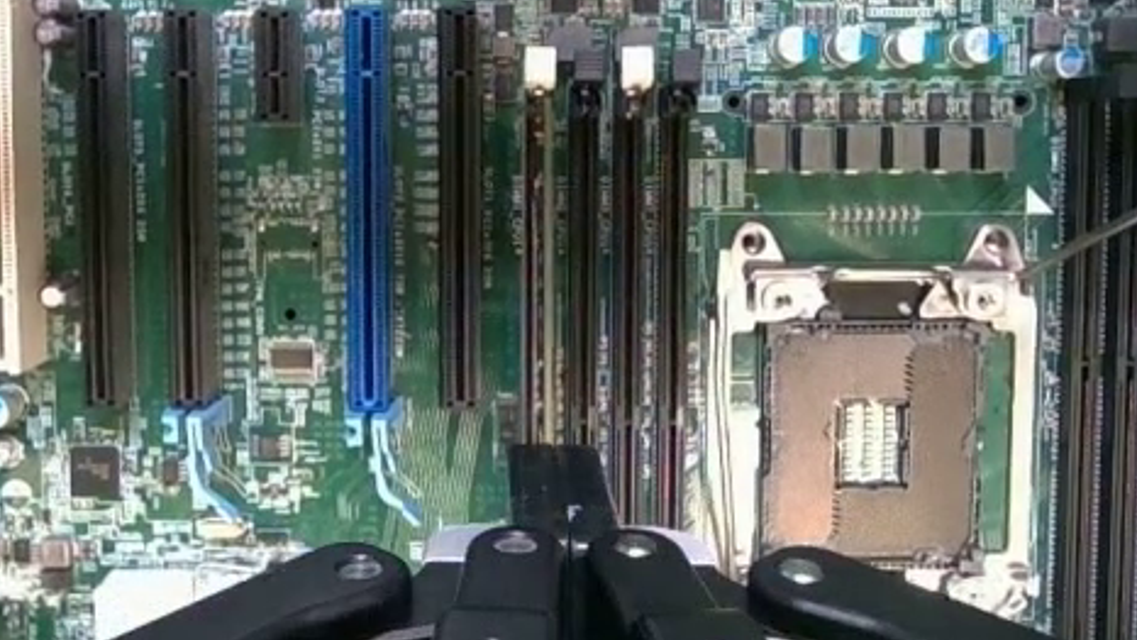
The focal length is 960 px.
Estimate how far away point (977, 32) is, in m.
0.213
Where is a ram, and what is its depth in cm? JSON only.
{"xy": [540, 265], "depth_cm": 22.2}
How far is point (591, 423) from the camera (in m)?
0.223
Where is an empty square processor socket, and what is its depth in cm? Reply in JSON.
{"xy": [877, 423], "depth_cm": 22.3}
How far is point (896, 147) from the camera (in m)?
0.216
